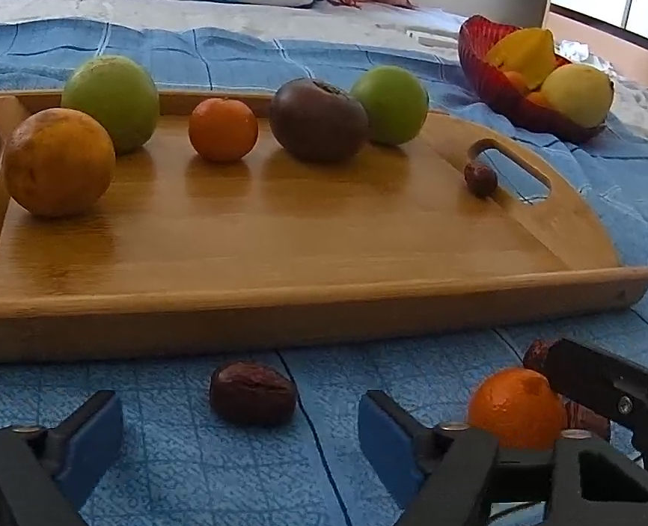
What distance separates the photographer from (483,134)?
408 mm

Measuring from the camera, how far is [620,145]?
620 millimetres

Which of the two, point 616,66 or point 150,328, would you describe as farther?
point 616,66

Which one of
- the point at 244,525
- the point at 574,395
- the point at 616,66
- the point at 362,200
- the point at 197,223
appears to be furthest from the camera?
the point at 616,66

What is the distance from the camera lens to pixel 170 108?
383 millimetres

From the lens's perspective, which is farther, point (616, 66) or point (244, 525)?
point (616, 66)

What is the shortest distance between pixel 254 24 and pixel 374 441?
852 millimetres

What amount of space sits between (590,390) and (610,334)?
4.82 inches

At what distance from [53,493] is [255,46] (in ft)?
2.059

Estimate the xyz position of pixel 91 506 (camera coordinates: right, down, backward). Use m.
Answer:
(-0.062, 0.068, -0.135)

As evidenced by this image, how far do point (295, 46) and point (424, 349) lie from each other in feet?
1.749

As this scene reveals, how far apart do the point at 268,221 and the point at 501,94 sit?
421 millimetres

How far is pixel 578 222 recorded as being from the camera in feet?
1.041

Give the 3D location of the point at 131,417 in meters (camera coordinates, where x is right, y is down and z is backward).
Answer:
(-0.060, 0.049, -0.166)

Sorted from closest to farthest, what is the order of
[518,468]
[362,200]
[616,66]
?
[518,468] → [362,200] → [616,66]

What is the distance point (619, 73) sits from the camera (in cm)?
141.3

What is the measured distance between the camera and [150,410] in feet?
0.558

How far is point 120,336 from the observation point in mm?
180

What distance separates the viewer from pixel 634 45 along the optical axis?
4.404 ft

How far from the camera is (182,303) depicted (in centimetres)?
18.4

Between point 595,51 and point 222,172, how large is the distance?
1.609 m

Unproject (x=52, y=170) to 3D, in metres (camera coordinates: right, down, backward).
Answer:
(-0.116, -0.041, -0.218)

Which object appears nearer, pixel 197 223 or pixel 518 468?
pixel 518 468
